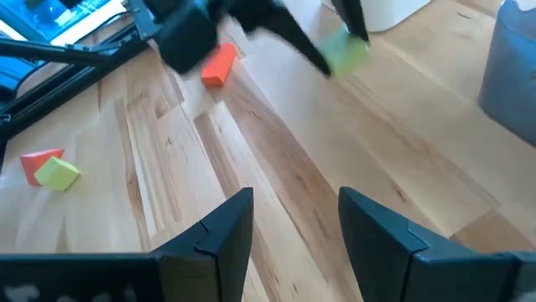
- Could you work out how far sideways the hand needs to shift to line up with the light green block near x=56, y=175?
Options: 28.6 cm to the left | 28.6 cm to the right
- 28.6 cm to the left
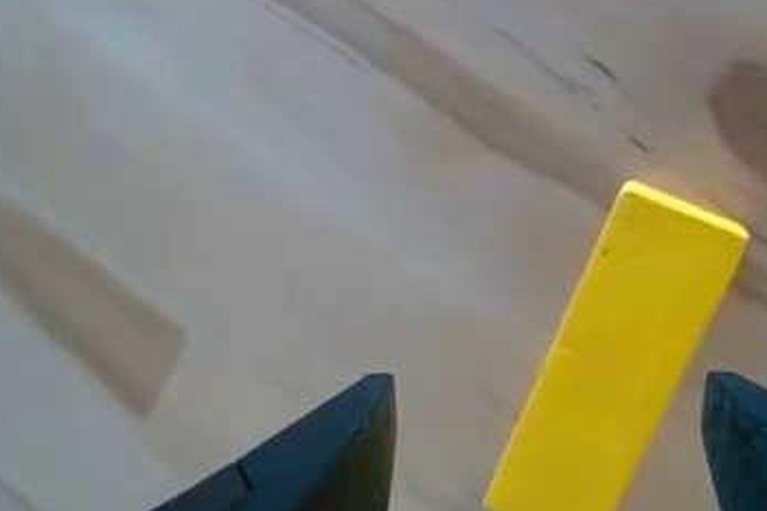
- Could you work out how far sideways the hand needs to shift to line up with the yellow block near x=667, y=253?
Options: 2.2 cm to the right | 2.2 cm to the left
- 2.2 cm to the right
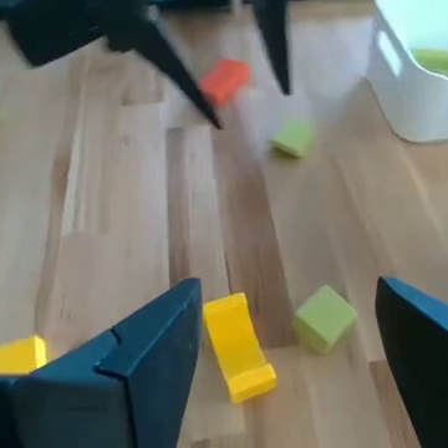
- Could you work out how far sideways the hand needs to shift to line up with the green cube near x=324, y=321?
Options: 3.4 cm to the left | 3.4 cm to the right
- 3.4 cm to the right
